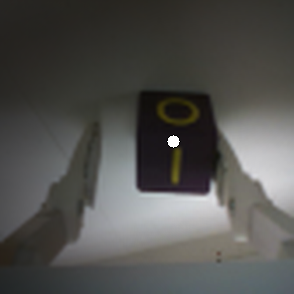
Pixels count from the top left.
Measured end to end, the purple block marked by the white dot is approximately 0.044 meters.
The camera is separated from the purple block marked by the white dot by 0.141 meters.
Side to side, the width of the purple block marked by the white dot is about 0.030 meters.
